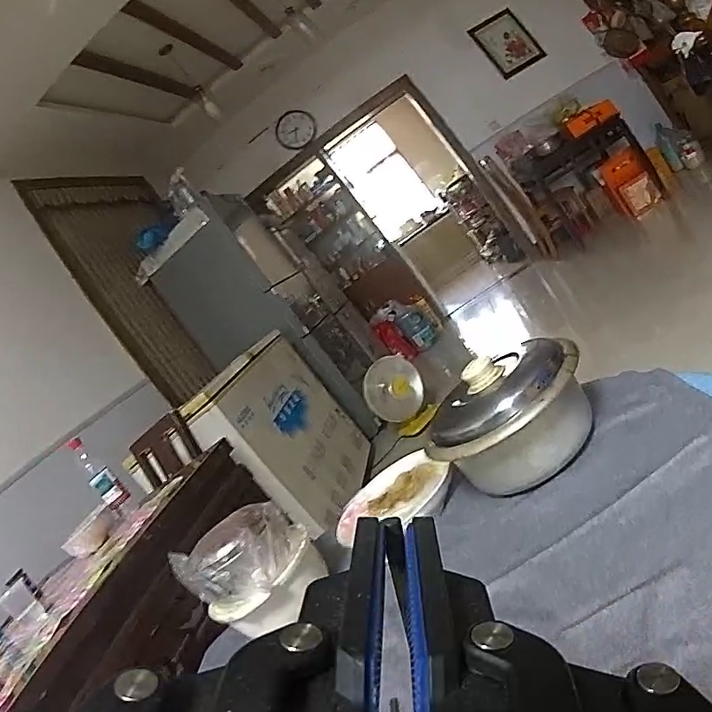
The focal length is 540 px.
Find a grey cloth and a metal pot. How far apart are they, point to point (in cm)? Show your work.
Grey cloth: at (699, 549), depth ≈ 35.9 cm
Metal pot: at (516, 420), depth ≈ 55.2 cm
Offset across the image ≈ 14.6 cm
Depth offset = 55.2 − 35.9 = 19.3 cm
Distance = √(offset across the image² + depth offset²) = √(14.6² + 19.3²) = 24.2 cm
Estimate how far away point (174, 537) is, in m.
0.871
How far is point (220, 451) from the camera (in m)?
1.118
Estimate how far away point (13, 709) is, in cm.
44.1
